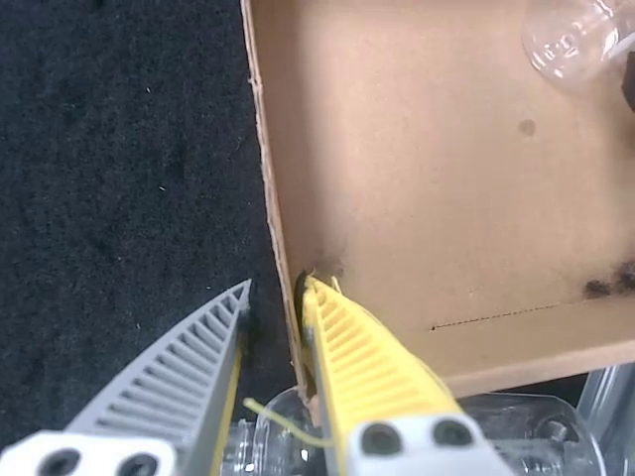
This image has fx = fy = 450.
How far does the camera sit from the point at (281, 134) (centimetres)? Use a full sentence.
The point at (281, 134) is at a depth of 16.1 centimetres.
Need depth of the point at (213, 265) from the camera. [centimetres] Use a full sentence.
In this image, the depth of the point at (213, 265) is roughly 15.8 centimetres.
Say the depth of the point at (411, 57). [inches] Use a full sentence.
In camera coordinates, the point at (411, 57) has a depth of 6.6 inches.
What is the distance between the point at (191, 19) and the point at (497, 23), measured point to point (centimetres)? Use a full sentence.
A string stretched from the point at (191, 19) to the point at (497, 23) would measure 11.4 centimetres.
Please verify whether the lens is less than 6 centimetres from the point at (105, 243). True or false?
False.
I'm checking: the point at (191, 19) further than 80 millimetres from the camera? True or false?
True.
